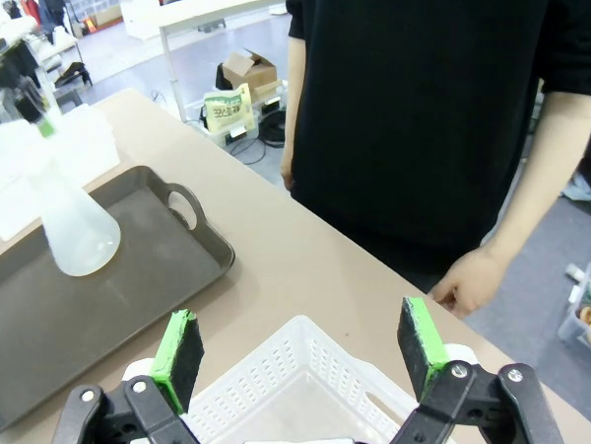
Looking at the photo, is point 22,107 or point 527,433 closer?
point 527,433

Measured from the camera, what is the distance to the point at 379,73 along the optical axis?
36.6cm

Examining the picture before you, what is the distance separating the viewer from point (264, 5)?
1.770 meters

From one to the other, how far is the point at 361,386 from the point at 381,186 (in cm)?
27.1

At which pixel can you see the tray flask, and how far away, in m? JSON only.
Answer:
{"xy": [70, 231], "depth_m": 0.370}

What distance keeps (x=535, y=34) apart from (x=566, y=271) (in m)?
1.532

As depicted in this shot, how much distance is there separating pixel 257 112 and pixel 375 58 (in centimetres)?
193.8

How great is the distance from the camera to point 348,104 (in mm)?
413

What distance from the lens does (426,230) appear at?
45.8 cm

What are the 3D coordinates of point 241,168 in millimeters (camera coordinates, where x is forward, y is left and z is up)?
(552, 84, 85)

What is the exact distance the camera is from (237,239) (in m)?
0.444

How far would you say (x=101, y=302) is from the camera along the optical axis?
38.2 centimetres

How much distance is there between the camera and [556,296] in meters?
1.258

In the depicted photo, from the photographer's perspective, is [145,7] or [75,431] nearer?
[75,431]

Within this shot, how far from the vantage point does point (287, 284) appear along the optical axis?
391mm

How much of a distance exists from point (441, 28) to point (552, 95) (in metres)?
0.172

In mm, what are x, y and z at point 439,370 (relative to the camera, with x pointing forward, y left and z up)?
(93, -43, -43)

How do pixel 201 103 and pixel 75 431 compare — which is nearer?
pixel 75 431
